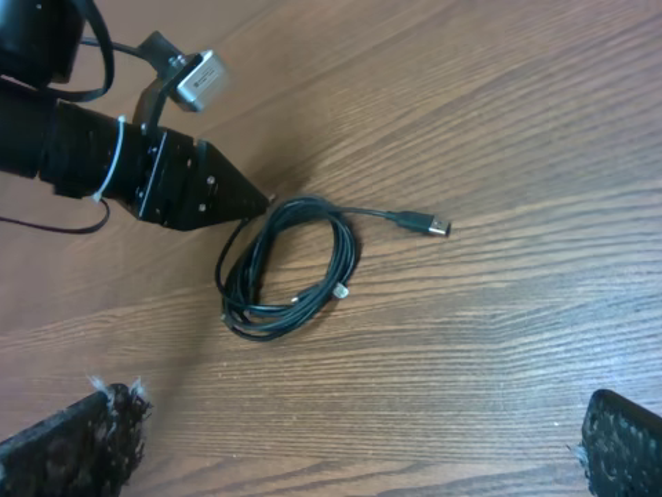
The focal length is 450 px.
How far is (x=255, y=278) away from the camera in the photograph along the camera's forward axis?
0.428 metres

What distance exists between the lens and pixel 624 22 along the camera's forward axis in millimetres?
301

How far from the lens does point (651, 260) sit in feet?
0.806

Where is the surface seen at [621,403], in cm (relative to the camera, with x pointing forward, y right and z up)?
(8.0, 5.5, -2.9)

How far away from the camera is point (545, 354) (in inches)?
10.41

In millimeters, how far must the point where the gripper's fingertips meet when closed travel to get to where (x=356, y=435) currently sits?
250

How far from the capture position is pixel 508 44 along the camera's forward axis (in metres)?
0.354

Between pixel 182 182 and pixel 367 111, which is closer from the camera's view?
pixel 182 182

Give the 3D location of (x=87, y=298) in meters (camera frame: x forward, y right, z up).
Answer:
(0.615, -0.318, -0.066)

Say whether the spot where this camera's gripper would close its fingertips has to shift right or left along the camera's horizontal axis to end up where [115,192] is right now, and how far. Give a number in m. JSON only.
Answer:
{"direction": "left", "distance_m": 0.156}

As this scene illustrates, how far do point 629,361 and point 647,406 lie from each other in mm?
25

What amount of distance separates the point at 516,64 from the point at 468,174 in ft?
0.326

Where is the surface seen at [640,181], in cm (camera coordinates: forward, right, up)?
(26.2, 19.3, 4.2)

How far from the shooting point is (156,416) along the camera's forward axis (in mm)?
458

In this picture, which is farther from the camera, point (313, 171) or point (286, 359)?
point (313, 171)

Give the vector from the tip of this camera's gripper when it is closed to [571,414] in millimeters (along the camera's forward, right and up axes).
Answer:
(152, 131, -62)

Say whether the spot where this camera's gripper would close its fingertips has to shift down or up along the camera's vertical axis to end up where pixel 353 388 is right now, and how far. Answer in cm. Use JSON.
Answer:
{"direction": "down", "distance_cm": 7.1}

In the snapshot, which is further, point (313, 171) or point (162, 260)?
point (162, 260)

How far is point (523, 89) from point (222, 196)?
0.246 metres

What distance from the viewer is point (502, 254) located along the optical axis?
0.301 metres

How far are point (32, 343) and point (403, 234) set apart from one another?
1.934 feet

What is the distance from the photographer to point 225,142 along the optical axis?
54.8cm

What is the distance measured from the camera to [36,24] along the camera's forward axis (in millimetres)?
274

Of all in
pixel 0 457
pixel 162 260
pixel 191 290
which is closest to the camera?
pixel 0 457

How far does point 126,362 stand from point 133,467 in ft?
1.542

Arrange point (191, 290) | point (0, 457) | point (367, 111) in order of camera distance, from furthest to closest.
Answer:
point (191, 290), point (367, 111), point (0, 457)

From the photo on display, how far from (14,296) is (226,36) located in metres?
0.534
